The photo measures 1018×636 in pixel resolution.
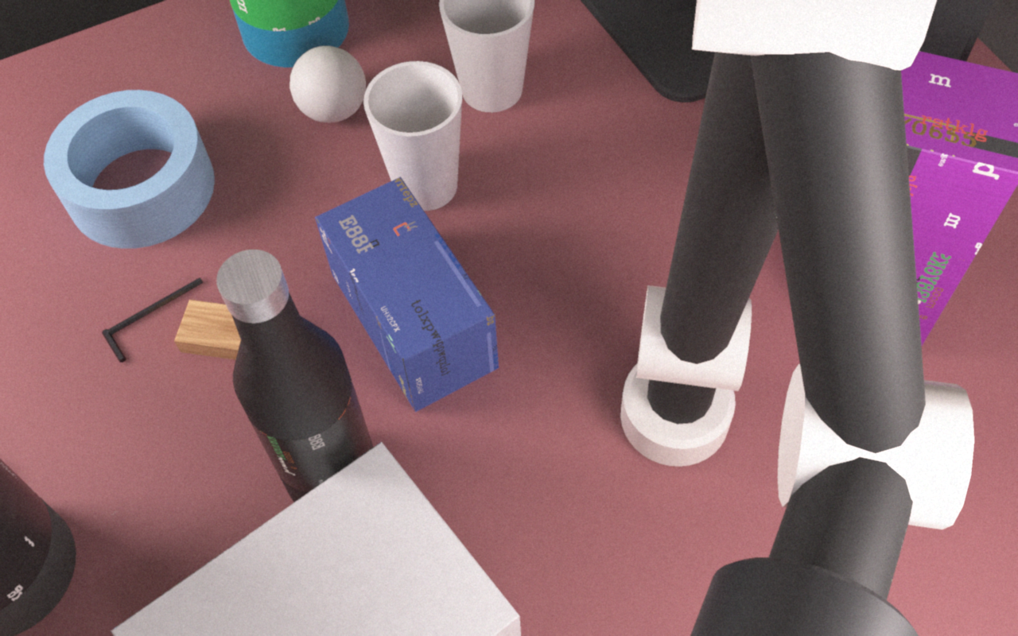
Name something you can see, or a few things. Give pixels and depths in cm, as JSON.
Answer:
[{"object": "box", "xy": [409, 292], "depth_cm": 69.6}, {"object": "hex key", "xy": [142, 314], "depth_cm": 77.3}]

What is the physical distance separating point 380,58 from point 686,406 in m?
0.406

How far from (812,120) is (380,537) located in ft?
1.246

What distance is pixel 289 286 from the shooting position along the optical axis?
786 mm

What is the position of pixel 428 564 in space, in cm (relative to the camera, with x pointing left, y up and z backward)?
(4.4, -13.3, -60.2)

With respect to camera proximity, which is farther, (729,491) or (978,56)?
(978,56)

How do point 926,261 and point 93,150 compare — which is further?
point 93,150

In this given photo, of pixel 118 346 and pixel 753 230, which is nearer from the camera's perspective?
pixel 753 230

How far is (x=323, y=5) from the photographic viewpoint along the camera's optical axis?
0.856 meters

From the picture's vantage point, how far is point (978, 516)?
2.249 feet

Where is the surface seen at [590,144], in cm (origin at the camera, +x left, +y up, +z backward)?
(-6.2, 13.1, -84.3)

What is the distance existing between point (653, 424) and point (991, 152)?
24.5 centimetres

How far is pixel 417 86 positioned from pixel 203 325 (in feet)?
0.722

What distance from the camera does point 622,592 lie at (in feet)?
2.190

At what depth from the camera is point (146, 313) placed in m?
0.774

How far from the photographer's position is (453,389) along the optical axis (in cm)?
73.5

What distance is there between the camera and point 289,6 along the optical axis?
83.8cm

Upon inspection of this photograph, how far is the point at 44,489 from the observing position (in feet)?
2.337
